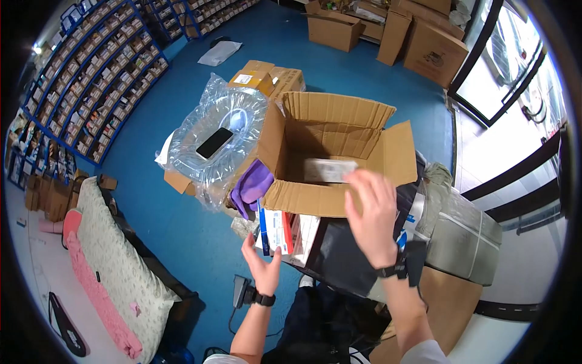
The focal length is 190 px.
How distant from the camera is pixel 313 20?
5.582ft

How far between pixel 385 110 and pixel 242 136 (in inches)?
16.76

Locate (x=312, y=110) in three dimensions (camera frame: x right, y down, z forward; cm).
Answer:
(5.7, -15.1, 44.0)

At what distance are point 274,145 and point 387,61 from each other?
2.219 metres

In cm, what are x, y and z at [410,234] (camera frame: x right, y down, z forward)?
(42.4, 21.7, 52.7)

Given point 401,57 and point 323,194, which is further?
point 401,57

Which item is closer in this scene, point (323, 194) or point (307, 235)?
point (323, 194)

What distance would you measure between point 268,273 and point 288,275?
0.959 m

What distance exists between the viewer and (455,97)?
149.8 centimetres

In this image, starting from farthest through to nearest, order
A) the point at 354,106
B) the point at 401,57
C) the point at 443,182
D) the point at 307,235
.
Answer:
the point at 401,57 > the point at 443,182 > the point at 307,235 > the point at 354,106

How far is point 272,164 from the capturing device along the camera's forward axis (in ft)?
1.343

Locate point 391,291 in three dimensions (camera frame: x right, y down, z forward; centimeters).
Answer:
(17.1, 20.0, 23.1)

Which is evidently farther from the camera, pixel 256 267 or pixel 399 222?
pixel 399 222

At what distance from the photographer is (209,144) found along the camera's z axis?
0.658 m

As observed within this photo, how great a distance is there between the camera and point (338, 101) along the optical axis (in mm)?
403

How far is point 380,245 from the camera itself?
0.752 feet

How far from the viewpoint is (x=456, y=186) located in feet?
3.989

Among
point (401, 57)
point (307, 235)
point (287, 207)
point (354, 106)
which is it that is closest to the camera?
point (287, 207)

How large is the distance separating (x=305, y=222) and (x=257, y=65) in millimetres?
1255

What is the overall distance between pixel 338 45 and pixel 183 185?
222.7 centimetres

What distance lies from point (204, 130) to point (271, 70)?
2.681 feet

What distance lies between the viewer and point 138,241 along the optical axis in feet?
3.728

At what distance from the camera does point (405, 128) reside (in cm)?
36.9
